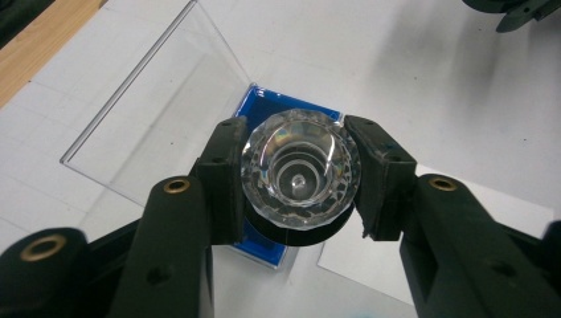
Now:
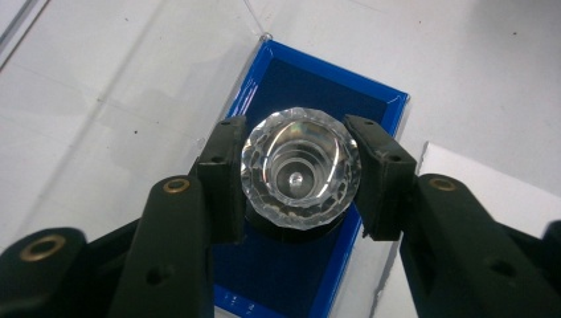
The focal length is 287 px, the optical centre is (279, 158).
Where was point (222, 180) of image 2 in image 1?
on the gripper
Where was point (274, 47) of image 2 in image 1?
[257, 89]
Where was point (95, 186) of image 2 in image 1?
[143, 176]
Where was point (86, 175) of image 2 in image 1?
[138, 170]
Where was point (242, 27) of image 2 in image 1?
[240, 82]
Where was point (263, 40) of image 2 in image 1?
[251, 86]
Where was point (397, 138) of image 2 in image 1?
hidden
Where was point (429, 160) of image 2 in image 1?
hidden
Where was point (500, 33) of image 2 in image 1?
[407, 78]
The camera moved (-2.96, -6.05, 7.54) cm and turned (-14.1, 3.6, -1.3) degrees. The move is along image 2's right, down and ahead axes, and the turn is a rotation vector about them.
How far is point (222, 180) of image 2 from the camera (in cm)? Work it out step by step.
In image 1: it moves with the camera, so can't triangulate
Depth ≈ 8.1 cm
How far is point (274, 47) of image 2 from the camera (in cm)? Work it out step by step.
In image 1: (257, 89)
Lens distortion: small
With the camera's turn undone = (257, 89) rotated by (14.1, -3.6, 1.3) degrees = (238, 6)
Shift in y = 6 - 47 = -41 px
Pixels from centre = 6 - 158 = -152 px
Depth = (focal length * move down - pixels from centre * move ahead) / shift = (287 * (-6.05) - (-152) * 7.54) / (-41) = (-1736.35 - (-1146.08)) / (-41) = -590.27 / (-41) = 14.4 cm
